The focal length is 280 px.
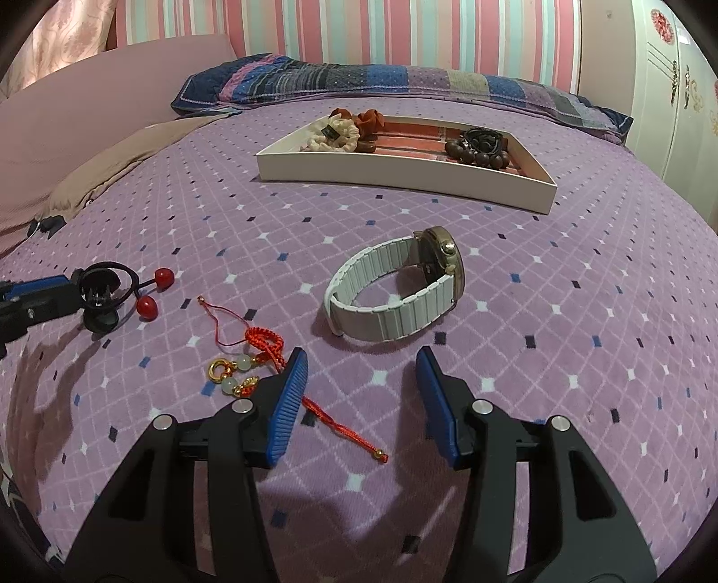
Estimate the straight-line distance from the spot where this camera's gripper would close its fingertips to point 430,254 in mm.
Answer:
66

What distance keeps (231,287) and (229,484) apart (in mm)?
138

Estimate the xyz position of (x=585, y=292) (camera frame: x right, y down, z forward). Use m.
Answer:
(0.163, 0.005, 0.150)

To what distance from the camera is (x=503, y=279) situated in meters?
0.164

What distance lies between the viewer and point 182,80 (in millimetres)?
893

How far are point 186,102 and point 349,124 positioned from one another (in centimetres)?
120.2

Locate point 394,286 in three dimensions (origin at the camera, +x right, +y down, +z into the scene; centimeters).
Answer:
(2.1, 0.1, 16.4)

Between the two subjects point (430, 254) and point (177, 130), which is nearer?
point (430, 254)

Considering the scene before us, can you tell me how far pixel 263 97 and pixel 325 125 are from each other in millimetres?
878

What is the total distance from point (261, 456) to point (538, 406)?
0.392 feet

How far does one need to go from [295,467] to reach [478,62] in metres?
1.862

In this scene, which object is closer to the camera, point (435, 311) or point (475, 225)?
point (435, 311)

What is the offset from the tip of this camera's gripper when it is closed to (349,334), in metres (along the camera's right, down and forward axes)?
(-0.005, -0.013, 0.003)

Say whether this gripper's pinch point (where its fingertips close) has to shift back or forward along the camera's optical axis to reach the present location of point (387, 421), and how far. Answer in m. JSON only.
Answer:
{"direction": "back", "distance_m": 0.022}

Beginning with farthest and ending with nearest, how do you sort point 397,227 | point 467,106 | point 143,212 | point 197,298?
point 467,106
point 143,212
point 397,227
point 197,298

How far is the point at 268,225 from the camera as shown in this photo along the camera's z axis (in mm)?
218

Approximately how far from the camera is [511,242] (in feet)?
0.633

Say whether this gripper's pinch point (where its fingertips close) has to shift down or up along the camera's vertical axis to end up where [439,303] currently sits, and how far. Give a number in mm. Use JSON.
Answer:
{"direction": "up", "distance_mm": 28}

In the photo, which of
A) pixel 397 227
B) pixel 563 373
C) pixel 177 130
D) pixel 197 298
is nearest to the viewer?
pixel 563 373

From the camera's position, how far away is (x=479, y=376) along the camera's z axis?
119 mm

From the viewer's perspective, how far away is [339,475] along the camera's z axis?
9.1cm

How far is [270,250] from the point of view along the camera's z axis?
0.630 feet

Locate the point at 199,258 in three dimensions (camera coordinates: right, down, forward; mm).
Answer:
(-124, -21, 192)

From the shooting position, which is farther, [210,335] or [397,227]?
[397,227]

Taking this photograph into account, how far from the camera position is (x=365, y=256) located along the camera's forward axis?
0.159m

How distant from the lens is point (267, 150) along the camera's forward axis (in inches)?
11.58

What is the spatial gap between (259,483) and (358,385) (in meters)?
0.064
